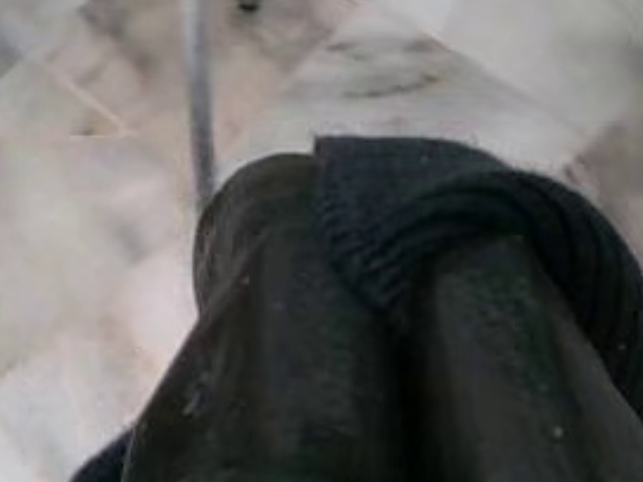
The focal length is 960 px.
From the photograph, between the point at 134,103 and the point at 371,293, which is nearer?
the point at 371,293

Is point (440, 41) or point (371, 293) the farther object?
point (440, 41)

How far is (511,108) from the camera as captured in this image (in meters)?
1.136

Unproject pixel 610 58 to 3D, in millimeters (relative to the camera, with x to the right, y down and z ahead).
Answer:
(347, -218, 1167)

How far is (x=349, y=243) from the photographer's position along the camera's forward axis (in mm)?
71

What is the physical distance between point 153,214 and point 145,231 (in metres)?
0.023

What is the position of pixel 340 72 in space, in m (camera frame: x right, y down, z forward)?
(0.023, -0.203, 1.182)

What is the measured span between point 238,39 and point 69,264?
365 mm

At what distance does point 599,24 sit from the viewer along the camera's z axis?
1.197 m

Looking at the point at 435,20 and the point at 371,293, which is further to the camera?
the point at 435,20

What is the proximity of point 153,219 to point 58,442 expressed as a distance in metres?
0.271

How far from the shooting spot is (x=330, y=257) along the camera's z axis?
7.1cm

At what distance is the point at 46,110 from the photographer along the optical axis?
1.182 m

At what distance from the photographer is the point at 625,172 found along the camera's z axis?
1075mm

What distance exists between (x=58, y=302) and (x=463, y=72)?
545mm

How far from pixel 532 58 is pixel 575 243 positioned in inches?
44.85

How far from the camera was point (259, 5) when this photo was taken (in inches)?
49.28

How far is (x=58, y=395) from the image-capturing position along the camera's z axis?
97.9cm

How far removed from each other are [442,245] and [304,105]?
109.6 centimetres

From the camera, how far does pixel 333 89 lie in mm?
1167

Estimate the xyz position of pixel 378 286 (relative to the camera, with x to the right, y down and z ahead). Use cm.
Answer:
(0.4, 0.3, 7.1)
